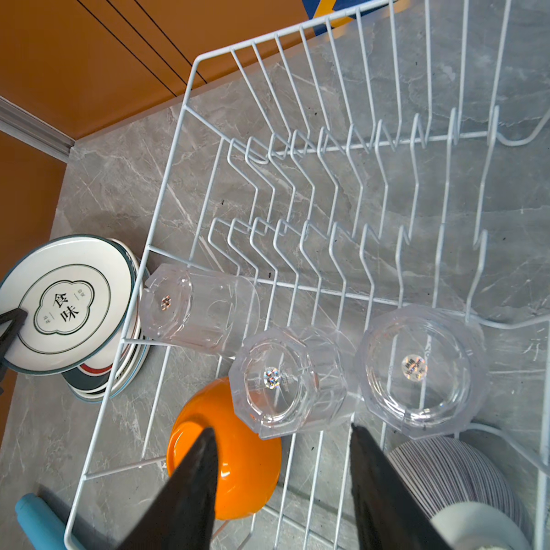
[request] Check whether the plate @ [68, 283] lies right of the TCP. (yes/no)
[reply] No.
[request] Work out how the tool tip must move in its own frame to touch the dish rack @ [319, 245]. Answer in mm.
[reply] Right by 44 millimeters, down by 46 millimeters and forward by 252 millimeters.
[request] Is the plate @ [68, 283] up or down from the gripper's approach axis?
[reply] Down.
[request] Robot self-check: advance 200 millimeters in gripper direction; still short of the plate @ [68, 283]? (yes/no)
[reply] Yes.
